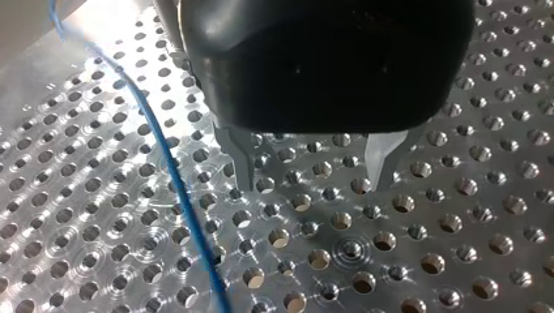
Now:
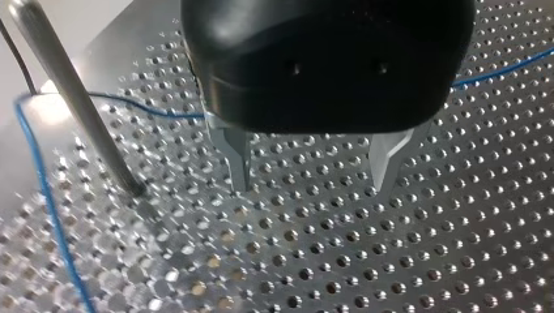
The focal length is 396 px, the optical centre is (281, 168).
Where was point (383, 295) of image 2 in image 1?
[518, 148]
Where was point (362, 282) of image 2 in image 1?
[484, 132]
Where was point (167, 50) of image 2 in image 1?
out of view
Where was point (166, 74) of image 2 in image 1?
out of view
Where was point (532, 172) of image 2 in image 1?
out of view
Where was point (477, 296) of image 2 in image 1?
out of view
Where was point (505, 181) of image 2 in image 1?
out of view
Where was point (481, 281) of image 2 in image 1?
out of view
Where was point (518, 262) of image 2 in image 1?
out of view
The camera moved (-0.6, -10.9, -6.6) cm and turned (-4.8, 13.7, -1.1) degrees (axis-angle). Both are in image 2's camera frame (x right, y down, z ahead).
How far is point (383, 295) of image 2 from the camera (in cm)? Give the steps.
Match in image 1: (518, 148)
Lens distortion: small
Without the rotation = (518, 148) rotated by (4.8, -13.7, 1.1) degrees = (405, 121)
Disparity in y = 121 - 295 = -174 px
Pixels from centre = 121 - 168 = -47 px
Depth = (focal length · move down - pixels from centre · move ahead) / disparity = (396 · (-10.9) - (-47) · (-6.6)) / (-174) = (-4316.4 - 310.2) / (-174) = -4626.6 / (-174) = 26.6 cm
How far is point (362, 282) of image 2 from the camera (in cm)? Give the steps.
Match in image 1: (484, 132)
Lens distortion: small
Without the rotation = (484, 132) rotated by (4.8, -13.7, 1.1) degrees = (378, 105)
Disparity in y = 105 - 282 = -177 px
Pixels from centre = 105 - 168 = -63 px
Depth = (focal length · move down - pixels from centre · move ahead) / disparity = (396 · (-10.9) - (-63) · (-6.6)) / (-177) = (-4316.4 - 415.8) / (-177) = -4732.2 / (-177) = 26.7 cm
